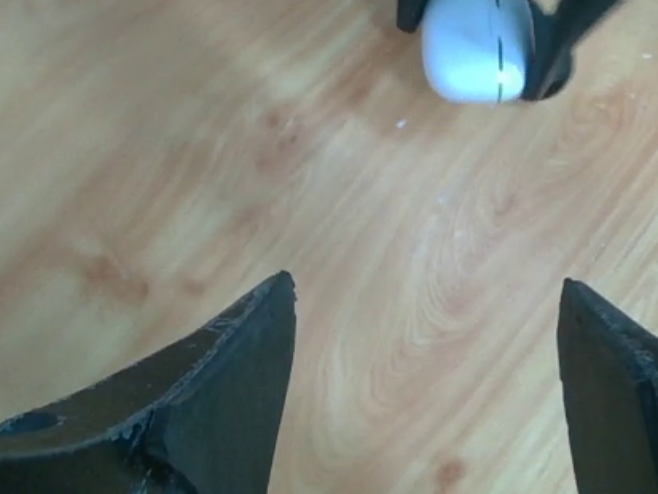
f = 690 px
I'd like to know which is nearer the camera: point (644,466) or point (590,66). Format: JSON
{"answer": "point (644,466)"}
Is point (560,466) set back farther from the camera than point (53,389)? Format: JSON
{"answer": true}
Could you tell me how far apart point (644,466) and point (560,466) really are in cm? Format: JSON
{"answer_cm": 26}
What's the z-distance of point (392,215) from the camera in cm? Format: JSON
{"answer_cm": 32}
